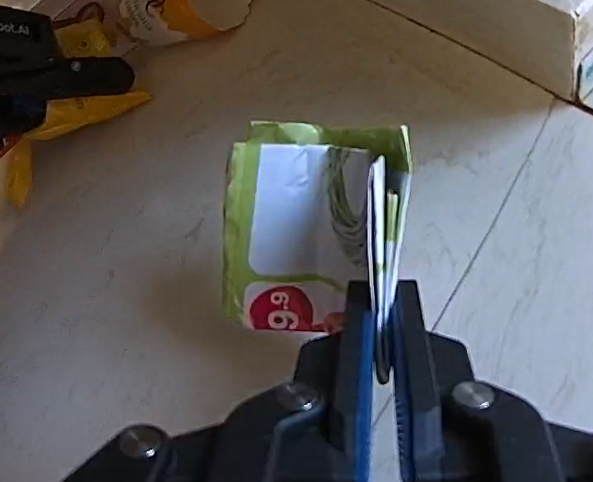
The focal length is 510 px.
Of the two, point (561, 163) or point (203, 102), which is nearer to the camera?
point (561, 163)

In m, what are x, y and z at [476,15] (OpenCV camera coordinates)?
(0.062, -0.078, 0.157)

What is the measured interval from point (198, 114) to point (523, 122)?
0.144m

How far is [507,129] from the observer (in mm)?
158

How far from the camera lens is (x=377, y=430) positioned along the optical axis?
0.448 ft

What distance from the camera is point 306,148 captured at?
122mm

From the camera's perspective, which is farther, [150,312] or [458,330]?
[150,312]

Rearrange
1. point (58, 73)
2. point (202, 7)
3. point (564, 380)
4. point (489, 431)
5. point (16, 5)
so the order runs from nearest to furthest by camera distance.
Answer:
point (489, 431) → point (564, 380) → point (58, 73) → point (202, 7) → point (16, 5)

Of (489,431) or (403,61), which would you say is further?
(403,61)

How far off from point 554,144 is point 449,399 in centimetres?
10.7

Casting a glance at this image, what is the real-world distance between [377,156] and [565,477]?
0.078m

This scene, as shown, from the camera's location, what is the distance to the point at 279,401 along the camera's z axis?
0.275ft

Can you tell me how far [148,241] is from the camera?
0.679 feet

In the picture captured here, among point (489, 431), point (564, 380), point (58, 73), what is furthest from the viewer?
point (58, 73)

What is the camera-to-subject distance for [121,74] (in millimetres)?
230

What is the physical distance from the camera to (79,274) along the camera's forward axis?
218 millimetres

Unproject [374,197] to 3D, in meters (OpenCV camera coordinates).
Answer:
(0.017, -0.009, 0.107)

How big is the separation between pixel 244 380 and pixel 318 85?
4.75 inches

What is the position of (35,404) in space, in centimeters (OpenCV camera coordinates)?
(-11.8, 7.6, 19.9)

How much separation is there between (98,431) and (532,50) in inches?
8.27

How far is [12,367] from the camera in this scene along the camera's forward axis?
0.215m

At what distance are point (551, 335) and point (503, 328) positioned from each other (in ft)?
0.046

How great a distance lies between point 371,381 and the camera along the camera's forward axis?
0.090 meters
